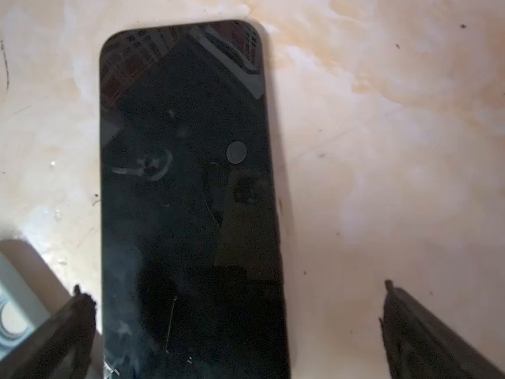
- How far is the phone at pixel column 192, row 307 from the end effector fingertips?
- 2.7 centimeters
